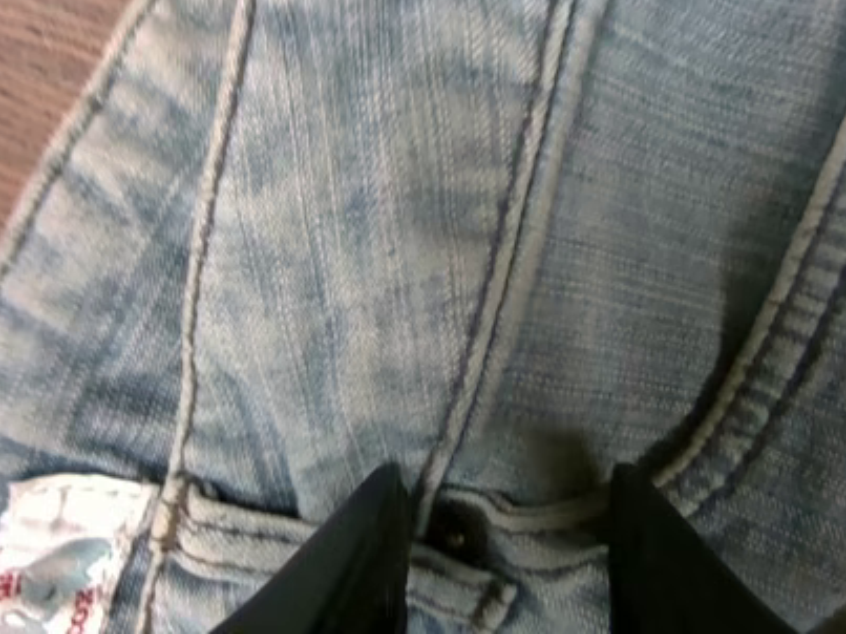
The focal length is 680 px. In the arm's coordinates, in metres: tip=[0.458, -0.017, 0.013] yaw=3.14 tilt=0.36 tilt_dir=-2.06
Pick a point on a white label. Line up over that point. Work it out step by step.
White label: pixel (72, 519)
Where the gripper would land: (490, 452)
Offset right in the picture: about -0.065 m
Offset up in the picture: about -0.009 m
Picture right, in the arm's axes = (cos(yaw), sin(yaw)) = (cos(3.14), sin(3.14)) = (-1.000, 0.002)
Picture up, in the arm's axes = (-sin(yaw), cos(yaw)) = (-0.002, -1.000)
Move = offset right * picture right + offset up * picture up = -0.065 * (-1.000, 0.002) + (-0.009) * (-0.002, -1.000) = (0.065, 0.009) m
New position = tip + move = (0.458, -0.017) + (0.065, 0.009) = (0.523, -0.008) m
Length of the move = sqrt(0.065^2 + 0.009^2) = 0.066 m
Already lined up (within 0.02 m)? 0.066 >= 0.02, so no
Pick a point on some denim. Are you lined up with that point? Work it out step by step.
Denim: pixel (561, 179)
Where the gripper would land: (490, 452)
Offset right in the picture: about 0.012 m
Offset up in the picture: about 0.044 m
Picture right, in the arm's axes = (cos(yaw), sin(yaw)) = (cos(3.14), sin(3.14)) = (-1.000, 0.002)
Picture up, in the arm's axes = (-sin(yaw), cos(yaw)) = (-0.002, -1.000)
Move = offset right * picture right + offset up * picture up = 0.012 * (-1.000, 0.002) + 0.044 * (-0.002, -1.000) = (-0.012, -0.044) m
New position = tip + move = (0.458, -0.017) + (-0.012, -0.044) = (0.446, -0.061) m
Length of the move = sqrt((-0.012)^2 + (-0.044)^2) = 0.046 m
Lined up (within 0.02 m)? 0.046 >= 0.02, so no
